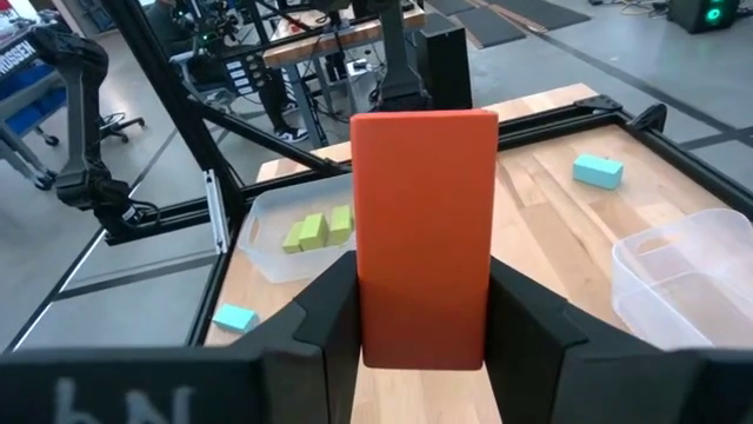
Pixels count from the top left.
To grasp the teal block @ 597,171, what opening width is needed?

4.2 centimeters

